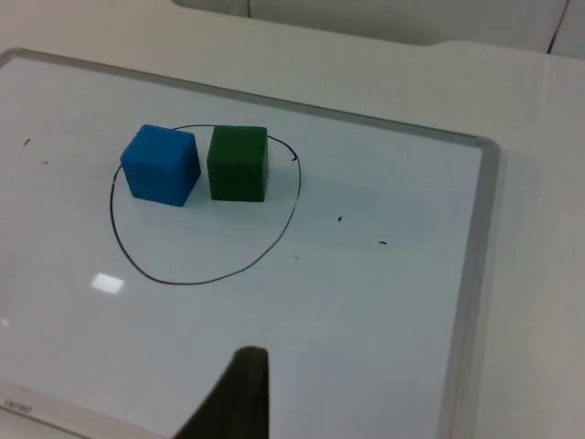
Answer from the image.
What's the camera's distance to the green cube seen at <238, 164>? Use mm.
474 millimetres

Can the hand, opened 21 millimetres, get around the green cube seen at <238, 164>? Answer yes or no.
no

How much distance separates the camera from the blue cube seen at <162, 164>? Use mm.
475 millimetres

